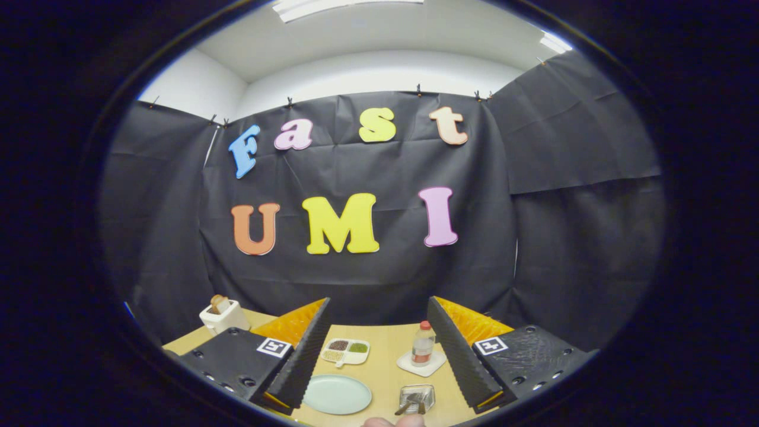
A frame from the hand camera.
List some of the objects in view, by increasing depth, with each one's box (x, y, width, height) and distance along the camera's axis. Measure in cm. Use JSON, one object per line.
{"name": "plastic bottle with red cap", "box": [411, 320, 24, 47], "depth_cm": 37.9}
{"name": "blue foam letter", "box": [228, 125, 32, 54], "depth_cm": 82.8}
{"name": "yellow foam letter", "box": [302, 193, 77, 61], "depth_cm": 86.0}
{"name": "purple foam letter", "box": [274, 119, 39, 31], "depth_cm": 86.8}
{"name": "purple foam letter", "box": [418, 187, 40, 60], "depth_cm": 87.1}
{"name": "black curtain", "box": [200, 93, 316, 231], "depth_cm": 89.2}
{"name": "yellow foam letter", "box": [359, 107, 37, 35], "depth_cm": 90.2}

